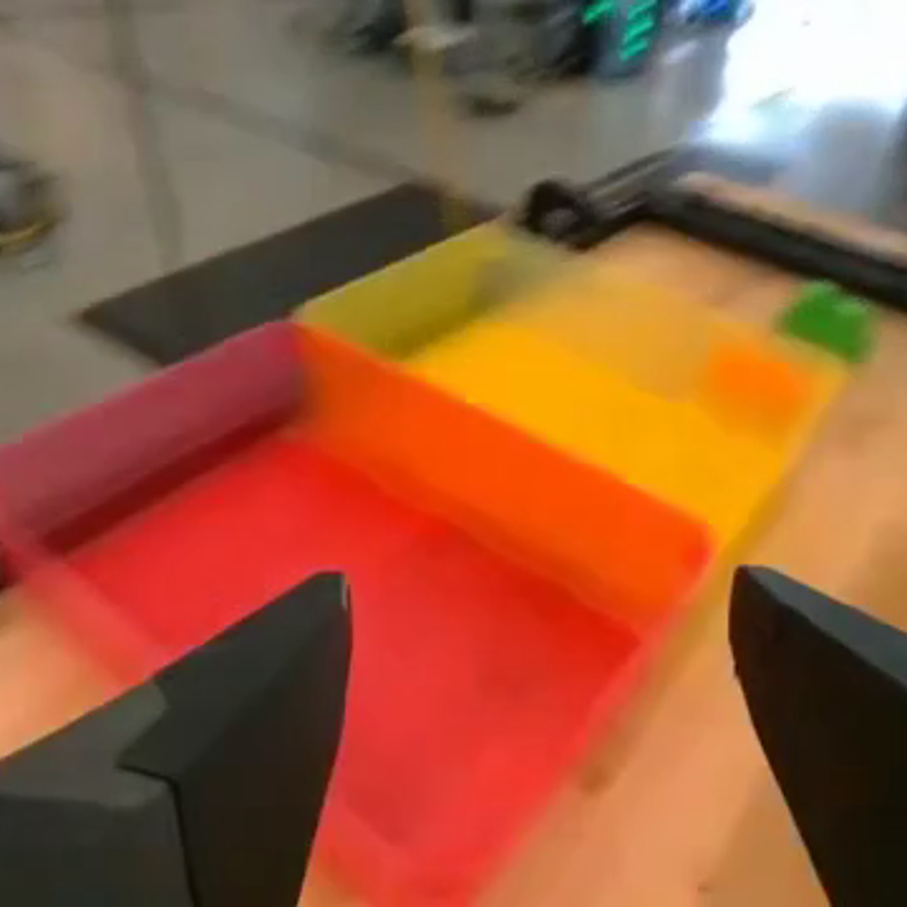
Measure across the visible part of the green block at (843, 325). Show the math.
Actual size: about 5.9 cm
Edge pixels: (795, 304), (873, 338)
Apparent size = sqrt((873 - 795)^2 + (338 - 304)^2) = 85 px
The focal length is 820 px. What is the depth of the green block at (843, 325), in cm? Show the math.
Depth = focal length * actual size / apparent size = 820 * 5.9 / 85 = 56.9 cm
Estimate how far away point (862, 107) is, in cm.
441.8
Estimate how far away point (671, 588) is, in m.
0.352
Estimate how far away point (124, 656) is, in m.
0.296
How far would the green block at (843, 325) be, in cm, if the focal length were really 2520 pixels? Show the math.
Depth = focal length * actual size / apparent size = 2520 * 5.9 / 85 = 174.9 cm
